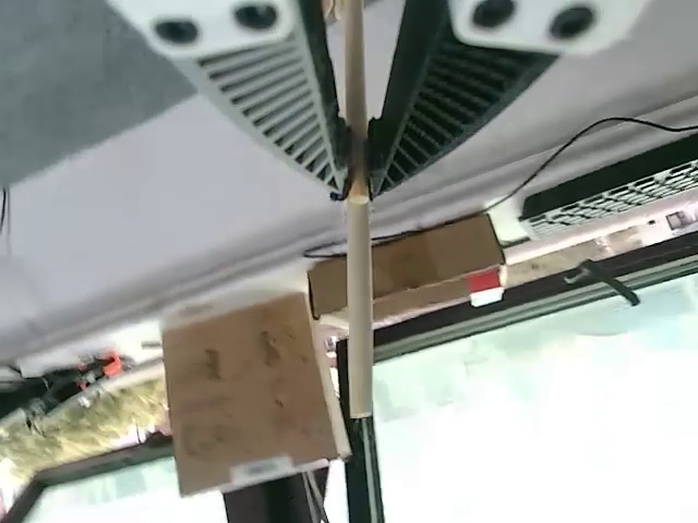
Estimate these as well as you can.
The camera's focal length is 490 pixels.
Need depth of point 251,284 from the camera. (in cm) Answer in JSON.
{"value_cm": 55.1}

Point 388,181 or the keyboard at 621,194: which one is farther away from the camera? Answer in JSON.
{"value": "keyboard at 621,194"}

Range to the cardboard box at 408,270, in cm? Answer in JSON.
{"value_cm": 46.2}

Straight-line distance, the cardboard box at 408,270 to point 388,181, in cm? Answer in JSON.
{"value_cm": 33.4}

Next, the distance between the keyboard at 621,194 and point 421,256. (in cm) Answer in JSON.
{"value_cm": 19.0}

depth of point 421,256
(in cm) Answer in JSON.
{"value_cm": 45.9}

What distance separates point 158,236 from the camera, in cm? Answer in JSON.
{"value_cm": 60.1}

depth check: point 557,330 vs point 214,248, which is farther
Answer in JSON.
{"value": "point 557,330"}

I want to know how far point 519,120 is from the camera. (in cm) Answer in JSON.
{"value_cm": 47.0}

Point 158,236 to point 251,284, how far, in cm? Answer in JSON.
{"value_cm": 14.4}

